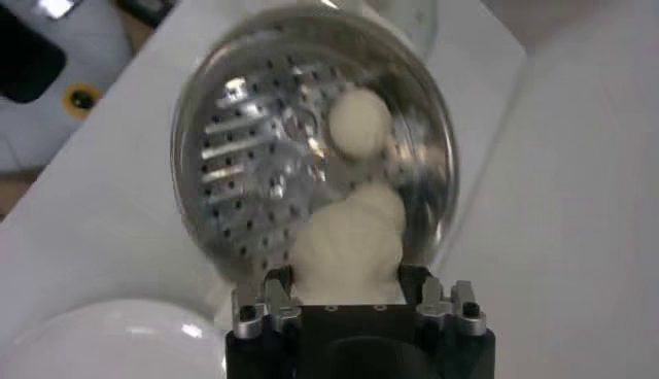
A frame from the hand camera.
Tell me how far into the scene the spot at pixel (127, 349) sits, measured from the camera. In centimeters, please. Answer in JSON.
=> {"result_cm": 42.8}
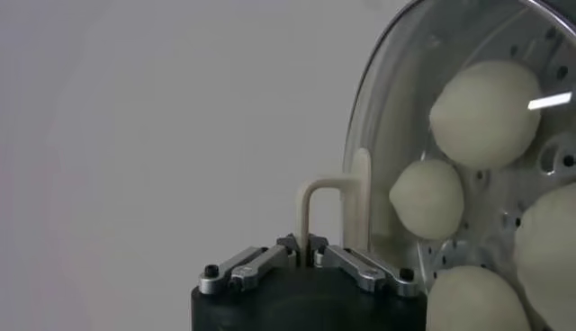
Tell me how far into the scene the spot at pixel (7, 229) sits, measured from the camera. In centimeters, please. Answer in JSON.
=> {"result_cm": 50.7}
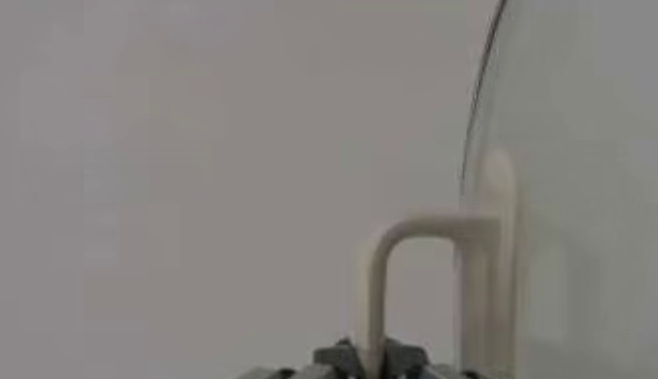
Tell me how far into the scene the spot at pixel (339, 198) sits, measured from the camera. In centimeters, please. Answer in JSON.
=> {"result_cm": 58.5}
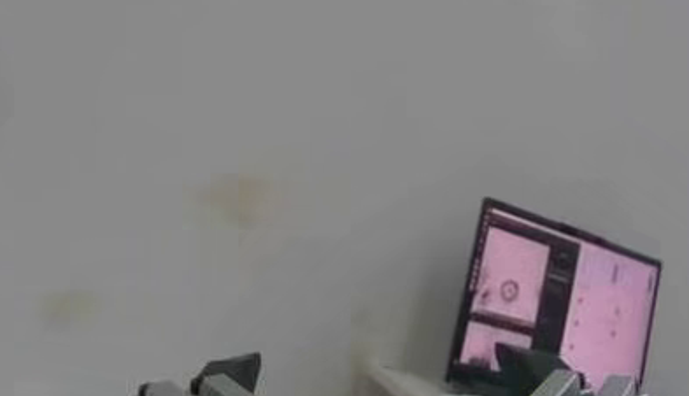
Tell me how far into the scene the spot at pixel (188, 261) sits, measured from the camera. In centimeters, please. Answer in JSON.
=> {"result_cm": 73.1}
